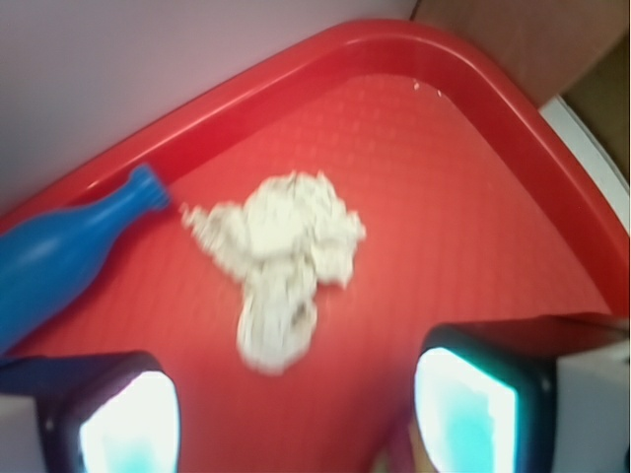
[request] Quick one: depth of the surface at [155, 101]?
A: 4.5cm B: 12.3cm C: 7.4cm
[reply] B
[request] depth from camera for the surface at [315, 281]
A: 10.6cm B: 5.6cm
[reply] A
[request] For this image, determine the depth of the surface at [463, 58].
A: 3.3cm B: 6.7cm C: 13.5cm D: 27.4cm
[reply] C
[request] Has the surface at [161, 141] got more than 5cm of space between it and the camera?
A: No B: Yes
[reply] B
